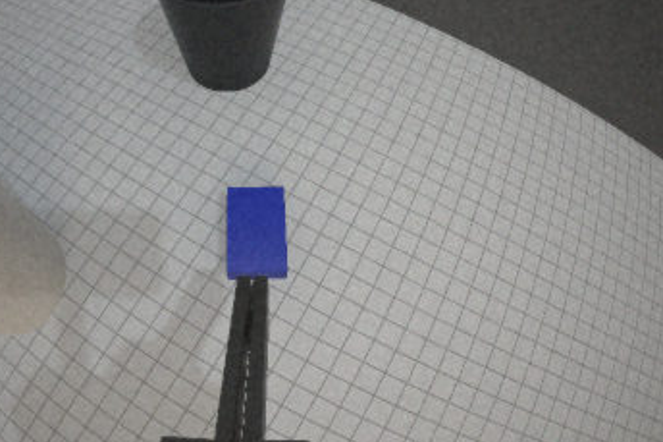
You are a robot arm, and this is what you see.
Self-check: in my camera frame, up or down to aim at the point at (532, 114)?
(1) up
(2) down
(1)
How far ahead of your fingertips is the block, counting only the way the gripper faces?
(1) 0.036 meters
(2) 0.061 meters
(2)
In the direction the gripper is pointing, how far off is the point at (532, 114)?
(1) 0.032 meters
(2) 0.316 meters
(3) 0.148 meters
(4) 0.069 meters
(3)
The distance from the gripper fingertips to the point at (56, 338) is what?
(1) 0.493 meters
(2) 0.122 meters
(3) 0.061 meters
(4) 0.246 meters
(2)
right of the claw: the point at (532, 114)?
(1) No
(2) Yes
(2)
